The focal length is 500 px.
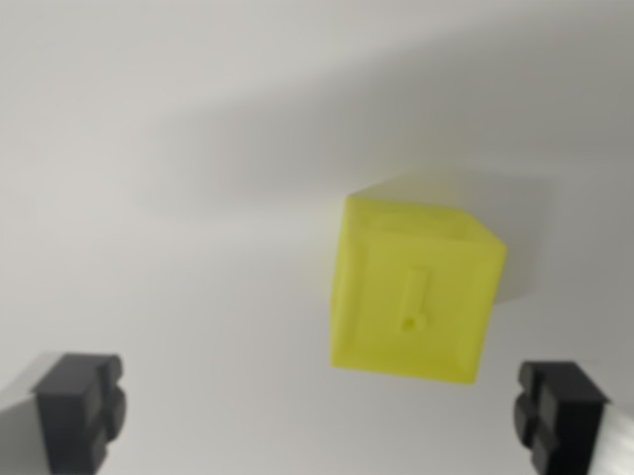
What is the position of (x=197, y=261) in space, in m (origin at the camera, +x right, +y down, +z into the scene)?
(-0.058, 0.010, 0.227)

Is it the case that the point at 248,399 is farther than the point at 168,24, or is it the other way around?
the point at 248,399

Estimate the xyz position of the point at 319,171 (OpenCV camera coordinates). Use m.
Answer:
(-0.002, -0.029, 0.215)

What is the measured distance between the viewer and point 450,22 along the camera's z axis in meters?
0.20

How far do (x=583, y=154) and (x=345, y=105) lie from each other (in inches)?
4.07

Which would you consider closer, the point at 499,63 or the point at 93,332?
the point at 499,63

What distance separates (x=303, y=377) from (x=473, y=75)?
157 millimetres

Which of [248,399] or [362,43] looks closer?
[362,43]

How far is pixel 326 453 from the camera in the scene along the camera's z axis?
0.26m

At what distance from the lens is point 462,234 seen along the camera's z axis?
0.604ft

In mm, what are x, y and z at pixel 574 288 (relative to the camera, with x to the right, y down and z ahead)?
(114, 23, 232)

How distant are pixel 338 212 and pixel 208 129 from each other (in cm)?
6.5

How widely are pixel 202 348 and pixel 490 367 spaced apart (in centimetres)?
13.9

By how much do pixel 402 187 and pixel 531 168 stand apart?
0.06m

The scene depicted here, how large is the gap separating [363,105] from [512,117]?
0.06m

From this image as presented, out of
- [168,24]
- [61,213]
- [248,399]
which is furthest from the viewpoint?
[248,399]

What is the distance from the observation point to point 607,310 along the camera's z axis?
0.772 feet

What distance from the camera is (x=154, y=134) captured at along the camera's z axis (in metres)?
0.21

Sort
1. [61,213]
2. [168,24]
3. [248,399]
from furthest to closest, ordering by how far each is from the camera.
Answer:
[248,399] → [61,213] → [168,24]

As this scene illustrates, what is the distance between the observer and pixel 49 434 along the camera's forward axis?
0.290 feet

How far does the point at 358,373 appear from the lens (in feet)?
0.80

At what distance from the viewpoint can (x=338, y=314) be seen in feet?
0.59

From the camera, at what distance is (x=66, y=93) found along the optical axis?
206 mm
